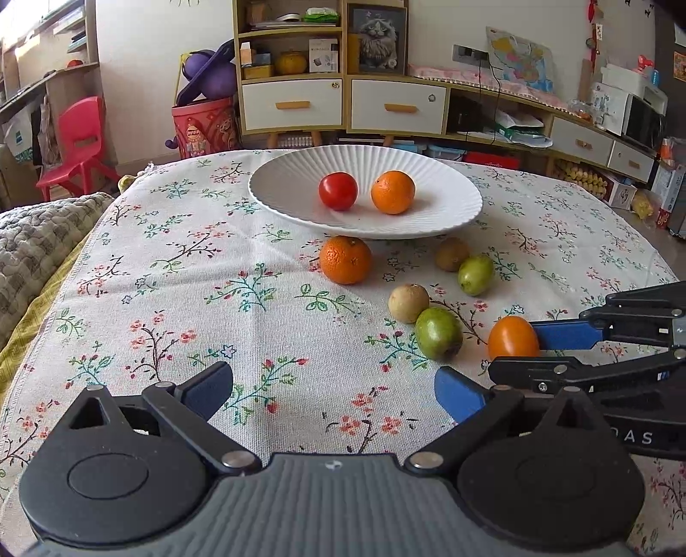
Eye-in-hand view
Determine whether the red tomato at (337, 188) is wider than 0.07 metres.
No

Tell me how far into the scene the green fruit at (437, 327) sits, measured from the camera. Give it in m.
Around 0.169 metres.

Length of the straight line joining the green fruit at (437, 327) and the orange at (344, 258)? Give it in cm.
Best guess: 7.9 centimetres.

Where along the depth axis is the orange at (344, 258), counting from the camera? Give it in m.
Its depth is about 0.213 metres.

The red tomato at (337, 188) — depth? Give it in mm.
The depth is 282 millimetres.

